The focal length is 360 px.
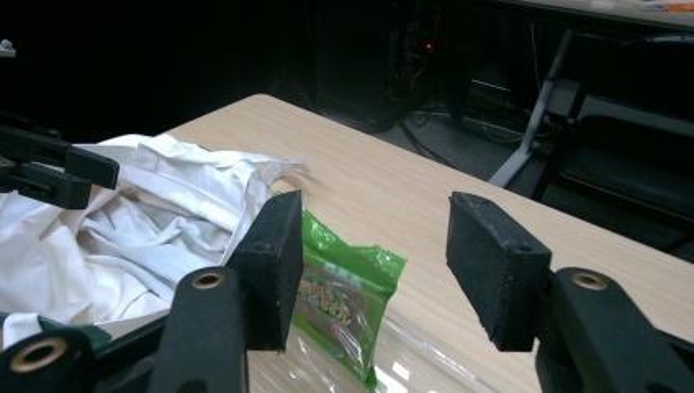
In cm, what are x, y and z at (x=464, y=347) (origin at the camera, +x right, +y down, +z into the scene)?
(11.0, 14.2, 33.2)

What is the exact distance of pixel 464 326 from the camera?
0.348m

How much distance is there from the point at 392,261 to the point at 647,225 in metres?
1.544

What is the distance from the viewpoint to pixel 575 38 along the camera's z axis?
129.9 cm

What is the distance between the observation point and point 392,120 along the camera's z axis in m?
1.804

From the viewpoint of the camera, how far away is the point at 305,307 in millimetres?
301

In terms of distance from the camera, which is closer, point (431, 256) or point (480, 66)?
point (431, 256)

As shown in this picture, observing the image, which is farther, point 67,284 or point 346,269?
point 67,284

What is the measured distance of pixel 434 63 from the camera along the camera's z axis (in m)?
1.878

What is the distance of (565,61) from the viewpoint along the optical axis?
4.468 feet

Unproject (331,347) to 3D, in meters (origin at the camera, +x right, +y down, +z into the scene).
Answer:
(-0.013, 0.129, 0.300)

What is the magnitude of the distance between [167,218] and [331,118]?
56.21 inches

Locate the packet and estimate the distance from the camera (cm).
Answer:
(344, 298), 25.0 cm

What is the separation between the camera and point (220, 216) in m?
0.381

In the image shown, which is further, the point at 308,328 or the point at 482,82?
the point at 482,82

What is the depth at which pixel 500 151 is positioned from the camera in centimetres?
163.6

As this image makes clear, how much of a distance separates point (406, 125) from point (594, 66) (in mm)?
1031

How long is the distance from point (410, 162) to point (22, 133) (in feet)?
1.487
